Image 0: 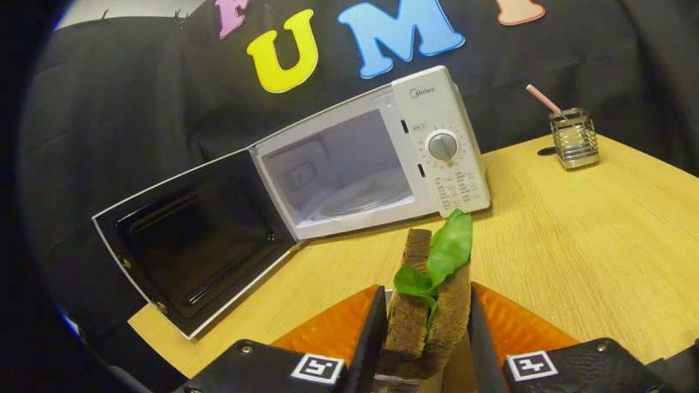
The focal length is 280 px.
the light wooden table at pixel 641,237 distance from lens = 155 mm.
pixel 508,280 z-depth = 229 mm.
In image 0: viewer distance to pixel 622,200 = 216 mm.
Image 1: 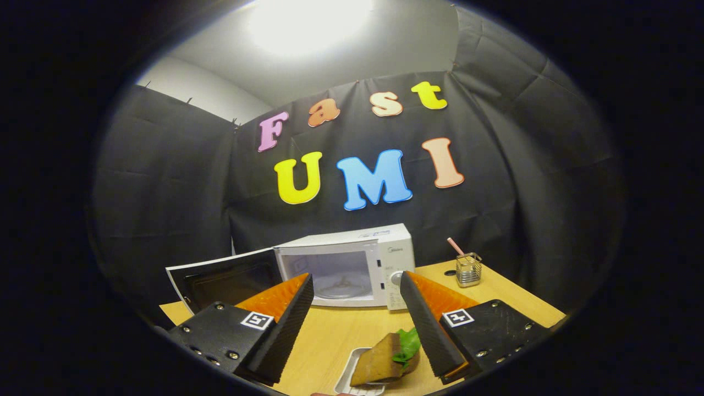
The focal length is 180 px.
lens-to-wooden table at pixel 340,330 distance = 341 mm.
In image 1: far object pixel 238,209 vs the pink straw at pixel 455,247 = Pixel 238,209.
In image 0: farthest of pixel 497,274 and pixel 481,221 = Pixel 481,221.
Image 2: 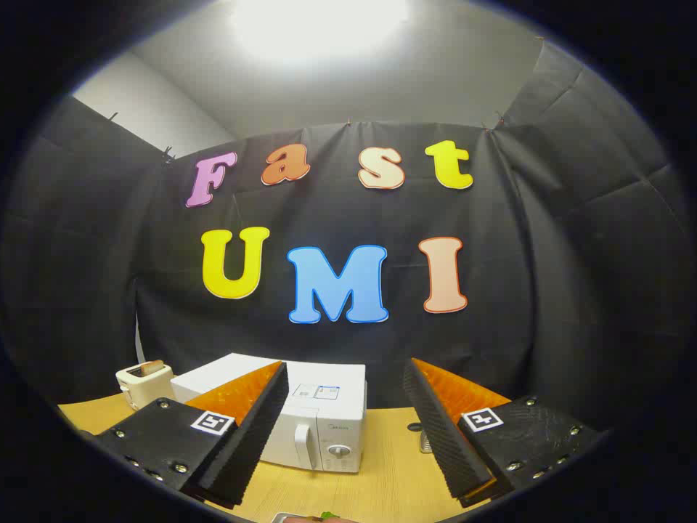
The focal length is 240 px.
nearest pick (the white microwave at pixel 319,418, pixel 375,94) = The white microwave at pixel 319,418.
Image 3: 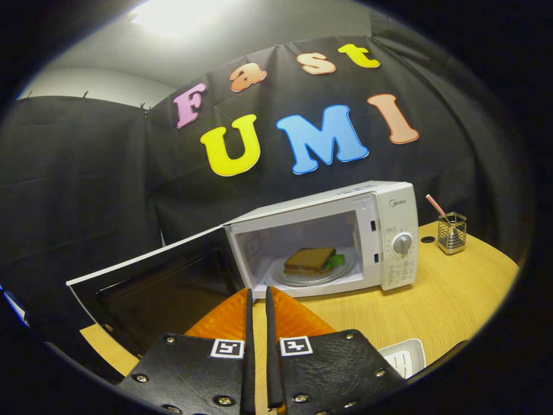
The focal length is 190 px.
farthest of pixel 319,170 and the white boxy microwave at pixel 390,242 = Pixel 319,170.
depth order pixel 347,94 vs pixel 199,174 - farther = Pixel 199,174.
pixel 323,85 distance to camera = 684 mm.
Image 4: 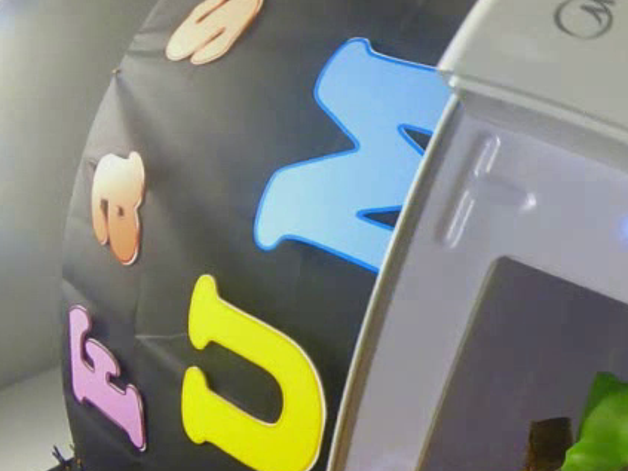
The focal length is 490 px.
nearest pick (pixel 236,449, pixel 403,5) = Pixel 403,5.
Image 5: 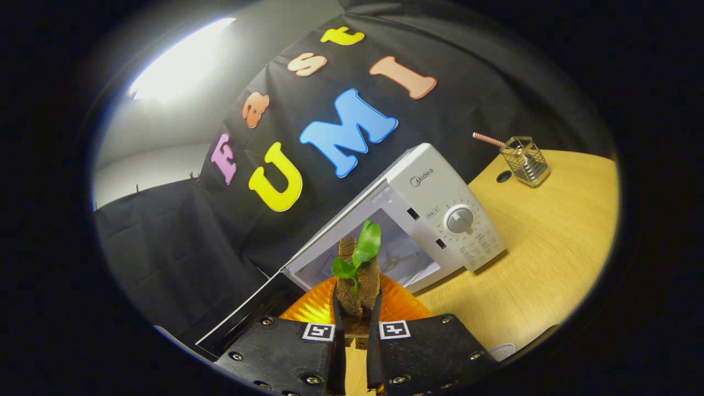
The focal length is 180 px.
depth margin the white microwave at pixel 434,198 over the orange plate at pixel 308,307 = 131 mm.
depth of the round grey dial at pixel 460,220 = 210 mm.
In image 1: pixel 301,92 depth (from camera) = 2042 mm.
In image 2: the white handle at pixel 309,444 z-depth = 279 mm.
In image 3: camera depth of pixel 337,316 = 299 mm.
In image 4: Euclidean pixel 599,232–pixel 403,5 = 631 mm.
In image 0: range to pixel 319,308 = 340 mm.
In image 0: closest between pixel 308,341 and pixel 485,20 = Pixel 308,341.
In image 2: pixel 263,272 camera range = 815 mm.
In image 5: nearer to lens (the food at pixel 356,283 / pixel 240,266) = The food at pixel 356,283.
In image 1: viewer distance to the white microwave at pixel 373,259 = 405 mm.
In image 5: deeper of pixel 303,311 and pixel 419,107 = Pixel 419,107.
